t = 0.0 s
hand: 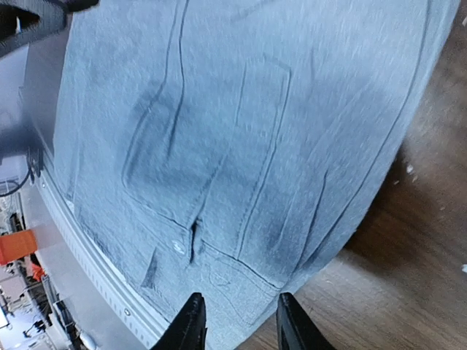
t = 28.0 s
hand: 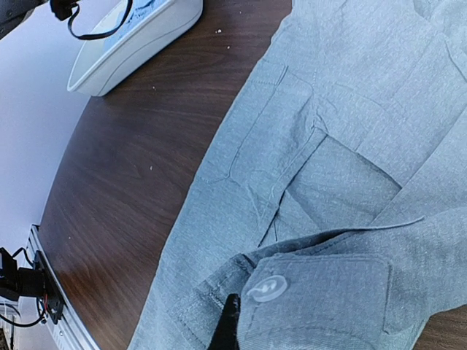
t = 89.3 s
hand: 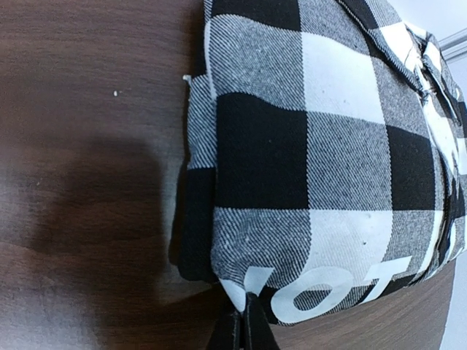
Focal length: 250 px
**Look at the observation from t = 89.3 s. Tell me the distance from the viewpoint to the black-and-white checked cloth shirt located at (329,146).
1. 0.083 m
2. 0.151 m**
1

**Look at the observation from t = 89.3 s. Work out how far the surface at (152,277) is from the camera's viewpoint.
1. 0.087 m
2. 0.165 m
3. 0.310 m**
1

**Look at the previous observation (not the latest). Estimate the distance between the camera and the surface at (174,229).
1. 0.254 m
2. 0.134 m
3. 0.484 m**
1

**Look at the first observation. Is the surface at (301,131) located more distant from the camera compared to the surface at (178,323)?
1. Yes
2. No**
1

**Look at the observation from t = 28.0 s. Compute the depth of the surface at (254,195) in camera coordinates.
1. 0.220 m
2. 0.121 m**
1

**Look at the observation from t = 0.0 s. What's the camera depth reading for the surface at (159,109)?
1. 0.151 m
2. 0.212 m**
1

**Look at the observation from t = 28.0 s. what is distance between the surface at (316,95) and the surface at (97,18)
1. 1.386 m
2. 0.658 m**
2

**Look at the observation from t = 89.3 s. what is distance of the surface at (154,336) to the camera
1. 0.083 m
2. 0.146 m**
1

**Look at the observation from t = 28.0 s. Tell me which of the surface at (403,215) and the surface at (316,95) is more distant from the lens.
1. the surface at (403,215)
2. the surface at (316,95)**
2

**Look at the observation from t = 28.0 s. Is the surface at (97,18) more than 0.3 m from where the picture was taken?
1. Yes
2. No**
1

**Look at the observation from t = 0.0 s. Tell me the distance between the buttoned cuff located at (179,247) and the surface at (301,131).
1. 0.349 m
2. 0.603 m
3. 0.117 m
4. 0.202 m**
3

